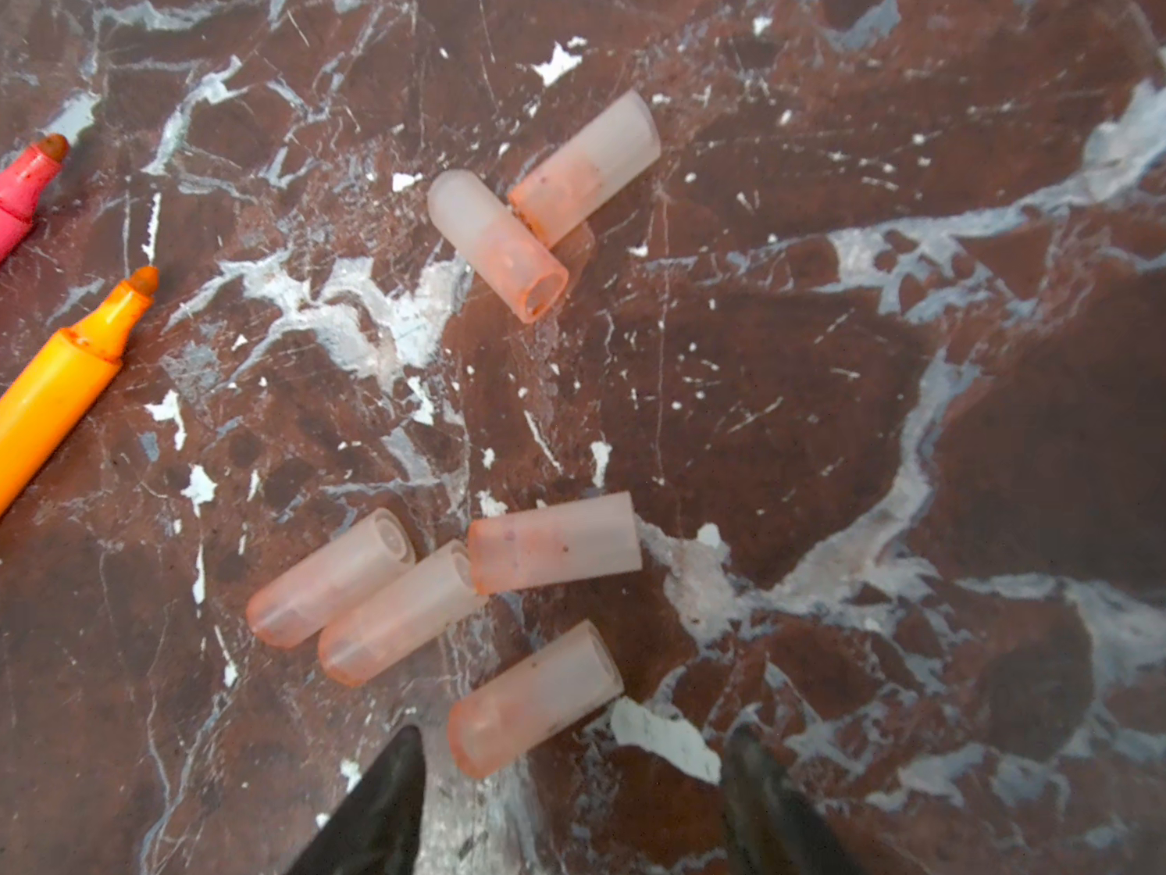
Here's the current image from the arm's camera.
[request] How long is it, the pale pink cap at x=474, y=220, in cm? Round it. Tell me briefly.
[reply] Maybe 4 cm.
[request] i need the depth for the orange pen at x=58, y=386
(in cm) Round it. Answer in a sentence.
[reply] That's 14 cm.
[request] How long is it, the translucent pinkish pen cap at x=563, y=683, in cm? Round it. Tell me briefly.
[reply] About 4 cm, I think.
